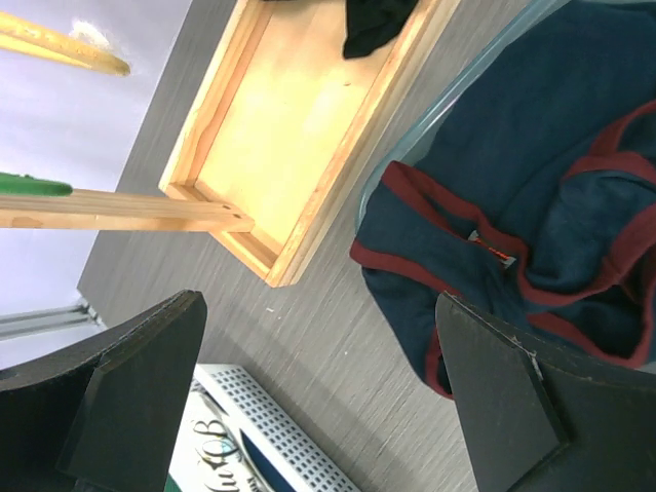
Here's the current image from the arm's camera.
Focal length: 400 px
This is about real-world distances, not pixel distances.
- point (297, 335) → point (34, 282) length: 48.4 centimetres
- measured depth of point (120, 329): 10.1 centimetres
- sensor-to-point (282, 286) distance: 52.8 centimetres
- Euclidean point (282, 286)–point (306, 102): 23.5 centimetres
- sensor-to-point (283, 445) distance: 44.8 centimetres
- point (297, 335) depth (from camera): 51.8 centimetres
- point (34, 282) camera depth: 67.4 centimetres
